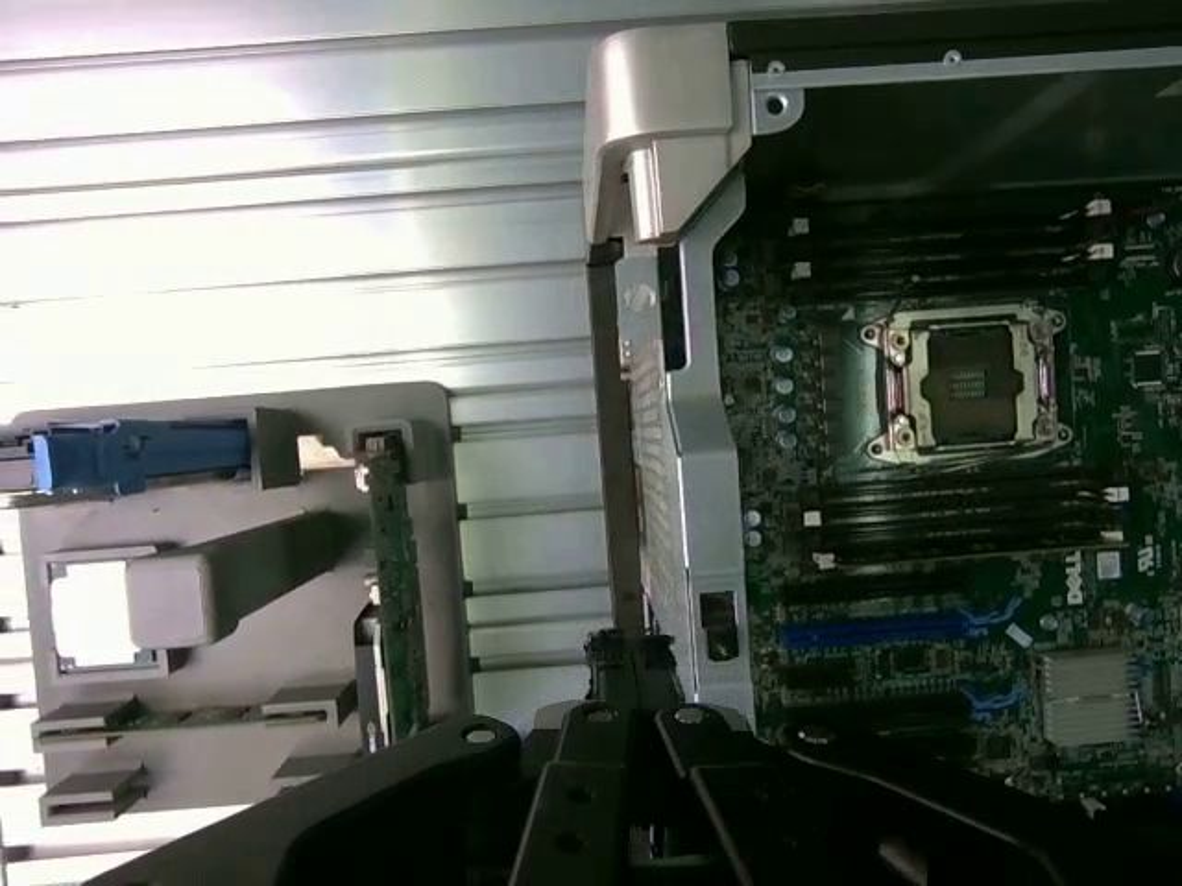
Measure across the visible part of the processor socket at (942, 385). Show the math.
Physical size ≈ 8.5 cm
Edges: (880, 389), (1053, 378)
Size in pixels = √((1053 − 880)² + (389 − 378)²) = 173 px
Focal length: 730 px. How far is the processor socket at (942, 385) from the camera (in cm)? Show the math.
Depth = focal length × physical size ÷ size in pixels = 730 × 8.5 ÷ 173 = 35.9 cm
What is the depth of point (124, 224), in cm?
36.7
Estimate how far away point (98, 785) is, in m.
0.352
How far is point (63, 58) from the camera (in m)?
0.364
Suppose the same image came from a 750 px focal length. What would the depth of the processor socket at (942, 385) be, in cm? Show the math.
Depth = focal length × physical size ÷ size in pixels = 750 × 8.5 ÷ 173 = 36.8 cm
